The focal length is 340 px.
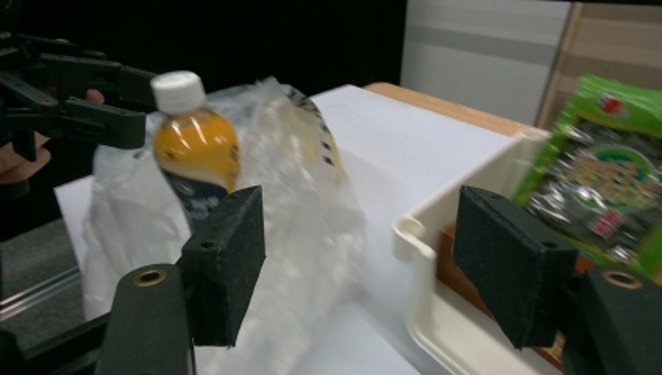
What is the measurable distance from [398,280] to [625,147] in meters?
0.192

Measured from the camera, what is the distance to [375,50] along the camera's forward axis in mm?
1519

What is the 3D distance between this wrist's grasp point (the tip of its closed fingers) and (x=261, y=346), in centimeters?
12.0

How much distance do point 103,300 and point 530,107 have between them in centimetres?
153.0

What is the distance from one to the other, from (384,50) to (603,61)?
2.611 ft

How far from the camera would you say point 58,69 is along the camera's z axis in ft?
0.764

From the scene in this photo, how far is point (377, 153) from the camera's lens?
17.50 inches

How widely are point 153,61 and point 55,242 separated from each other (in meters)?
0.831

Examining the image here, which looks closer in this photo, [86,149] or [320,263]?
[320,263]

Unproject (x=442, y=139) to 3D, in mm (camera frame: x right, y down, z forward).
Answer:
(155, -67, 464)

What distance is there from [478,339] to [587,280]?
19.8 centimetres

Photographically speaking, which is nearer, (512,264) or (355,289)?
(512,264)

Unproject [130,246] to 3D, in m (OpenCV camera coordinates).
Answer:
(-0.147, 0.043, 0.248)

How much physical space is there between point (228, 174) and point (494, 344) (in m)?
0.218

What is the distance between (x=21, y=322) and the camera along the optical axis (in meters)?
1.048

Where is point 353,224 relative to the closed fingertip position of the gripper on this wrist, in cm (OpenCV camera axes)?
(0.9, 1.8, 14.0)

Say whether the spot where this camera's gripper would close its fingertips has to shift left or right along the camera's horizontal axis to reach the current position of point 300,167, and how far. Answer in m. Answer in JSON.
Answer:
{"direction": "left", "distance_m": 0.026}

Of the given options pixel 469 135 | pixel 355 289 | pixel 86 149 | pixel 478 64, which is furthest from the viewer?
pixel 478 64

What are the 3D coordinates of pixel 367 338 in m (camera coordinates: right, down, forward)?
(0.027, 0.107, 0.240)

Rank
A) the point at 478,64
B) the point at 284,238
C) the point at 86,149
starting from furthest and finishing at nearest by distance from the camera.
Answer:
the point at 478,64
the point at 86,149
the point at 284,238

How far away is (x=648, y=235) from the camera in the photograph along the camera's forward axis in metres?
0.234

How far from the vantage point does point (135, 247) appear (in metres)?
0.247

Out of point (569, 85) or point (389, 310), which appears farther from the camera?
point (569, 85)

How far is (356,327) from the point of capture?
0.248 m

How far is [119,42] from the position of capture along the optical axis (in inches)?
41.21

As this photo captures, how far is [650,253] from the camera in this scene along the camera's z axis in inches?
9.12

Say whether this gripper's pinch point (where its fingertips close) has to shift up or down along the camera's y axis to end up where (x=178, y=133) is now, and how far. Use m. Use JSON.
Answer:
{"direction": "up", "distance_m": 0.044}
